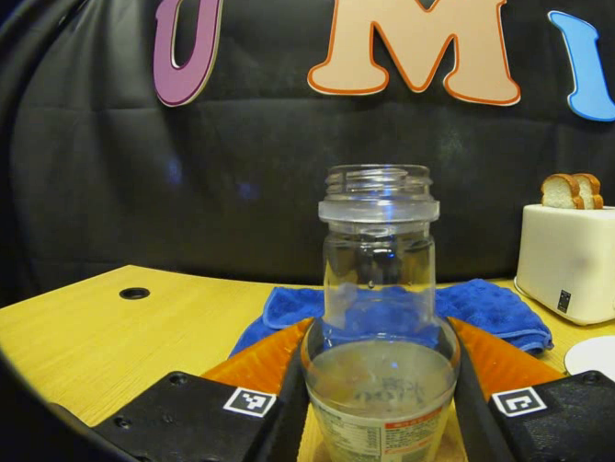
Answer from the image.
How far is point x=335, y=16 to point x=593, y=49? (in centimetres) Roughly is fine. The distance is about 45 centimetres.
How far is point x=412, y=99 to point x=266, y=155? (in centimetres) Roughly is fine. The distance is about 22 centimetres.
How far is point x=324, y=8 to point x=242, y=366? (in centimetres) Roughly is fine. The distance is about 48 centimetres.
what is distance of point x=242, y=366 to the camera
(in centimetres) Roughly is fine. The depth is 10 centimetres.
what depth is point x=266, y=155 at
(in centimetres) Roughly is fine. I'd say 39 centimetres.
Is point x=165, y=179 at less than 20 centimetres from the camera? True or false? false
